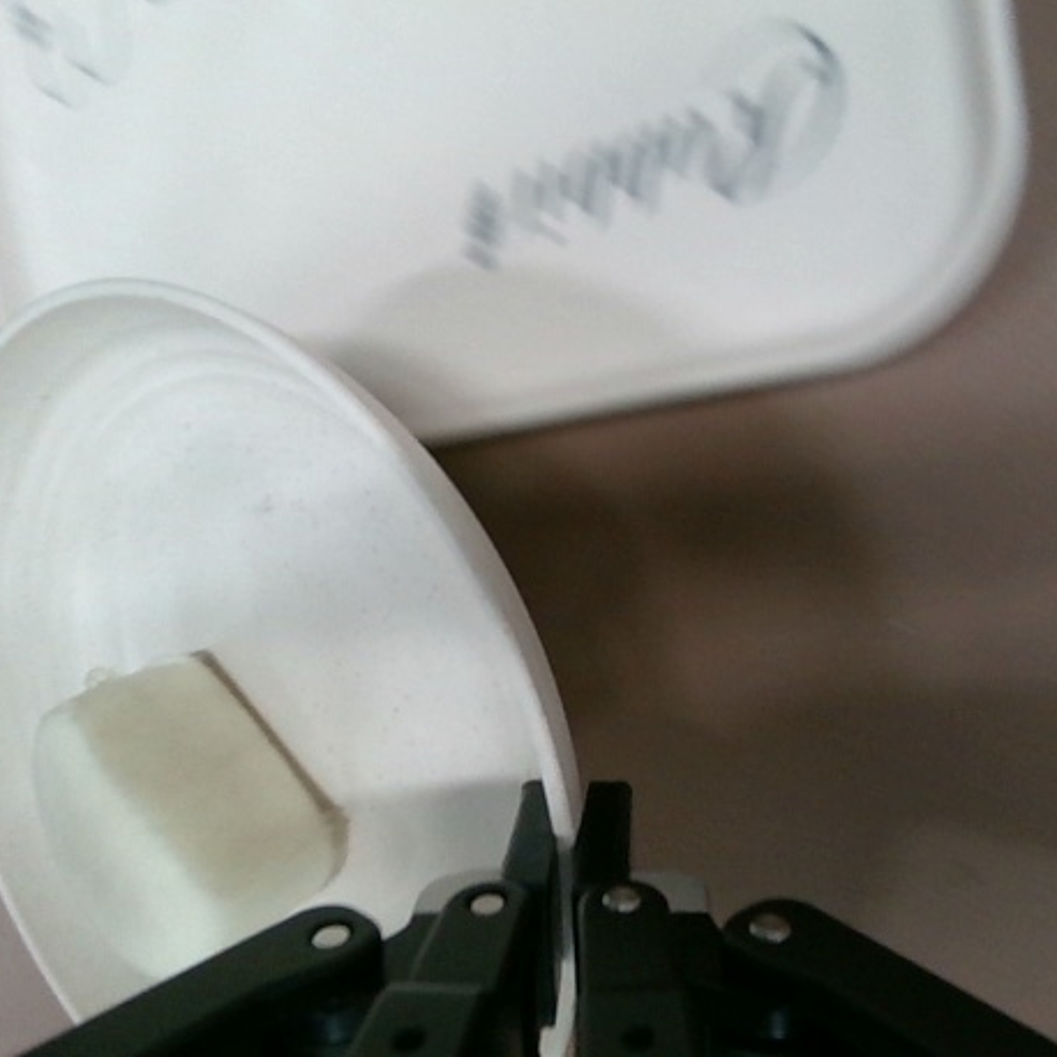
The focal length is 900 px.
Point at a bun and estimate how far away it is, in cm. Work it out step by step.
Location: (181, 792)
Opposite edges: (67, 874), (281, 745)
Apparent size = sqrt((281 - 67)^2 + (874 - 745)^2) = 250 px
Real size: about 5.4 cm
Depth = focal length * real size / apparent size = 900 * 5.4 / 250 = 19.4 cm
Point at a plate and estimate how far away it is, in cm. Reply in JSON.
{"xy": [195, 529], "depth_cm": 21.1}
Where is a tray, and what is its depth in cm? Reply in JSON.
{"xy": [471, 114], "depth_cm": 19.8}
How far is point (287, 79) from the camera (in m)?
0.22
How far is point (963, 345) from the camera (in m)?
0.16
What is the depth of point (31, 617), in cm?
23.4
